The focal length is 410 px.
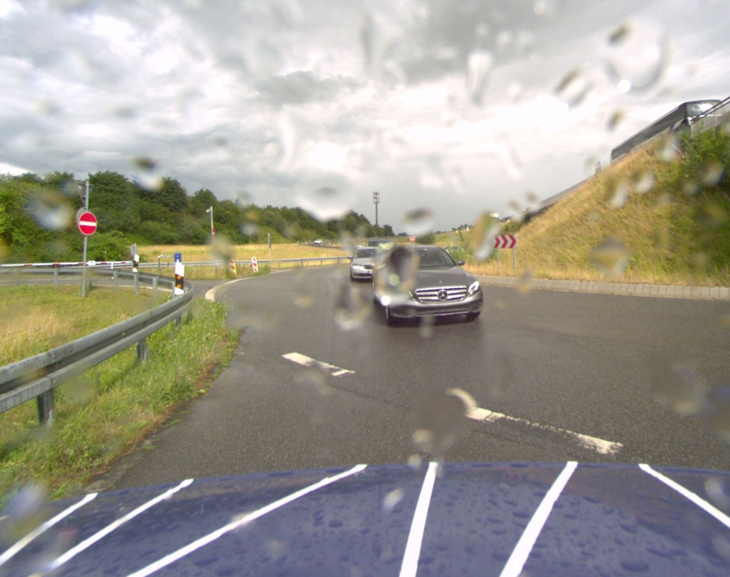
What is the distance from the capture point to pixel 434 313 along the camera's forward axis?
7.34 meters

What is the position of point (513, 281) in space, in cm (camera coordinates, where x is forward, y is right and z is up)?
(1262, 487, 21)

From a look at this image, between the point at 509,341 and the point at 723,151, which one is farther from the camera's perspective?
the point at 723,151

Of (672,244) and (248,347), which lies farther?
(672,244)

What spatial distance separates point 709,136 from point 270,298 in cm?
1764

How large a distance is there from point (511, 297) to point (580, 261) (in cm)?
588

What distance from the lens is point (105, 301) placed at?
14989 millimetres

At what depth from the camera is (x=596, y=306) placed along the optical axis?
28.6 ft

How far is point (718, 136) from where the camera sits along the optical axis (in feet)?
43.4

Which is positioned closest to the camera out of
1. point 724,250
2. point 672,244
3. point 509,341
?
point 509,341

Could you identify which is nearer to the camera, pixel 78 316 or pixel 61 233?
pixel 78 316

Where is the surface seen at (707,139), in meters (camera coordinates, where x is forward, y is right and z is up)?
(13.25, 13.07, 5.63)

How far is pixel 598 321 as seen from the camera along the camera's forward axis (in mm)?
7270

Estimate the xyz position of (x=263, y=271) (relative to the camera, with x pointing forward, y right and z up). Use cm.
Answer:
(2645, -584, 110)

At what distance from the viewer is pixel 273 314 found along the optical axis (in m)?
10.8

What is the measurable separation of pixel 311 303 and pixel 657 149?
18.8 meters

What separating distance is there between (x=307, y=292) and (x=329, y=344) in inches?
303

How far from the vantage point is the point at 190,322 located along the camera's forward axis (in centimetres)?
872

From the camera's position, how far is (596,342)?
598 centimetres

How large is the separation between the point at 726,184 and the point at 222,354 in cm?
1813

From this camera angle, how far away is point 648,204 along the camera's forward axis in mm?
15068

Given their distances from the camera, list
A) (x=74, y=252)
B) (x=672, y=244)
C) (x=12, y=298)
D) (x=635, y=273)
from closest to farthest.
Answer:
(x=635, y=273), (x=672, y=244), (x=12, y=298), (x=74, y=252)

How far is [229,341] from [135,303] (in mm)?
7860
